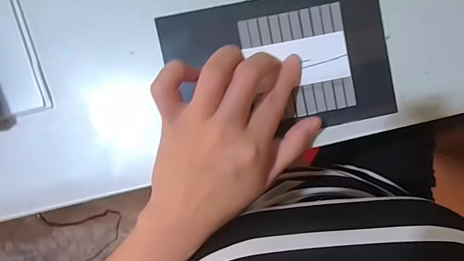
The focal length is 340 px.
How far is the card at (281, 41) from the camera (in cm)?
26.1
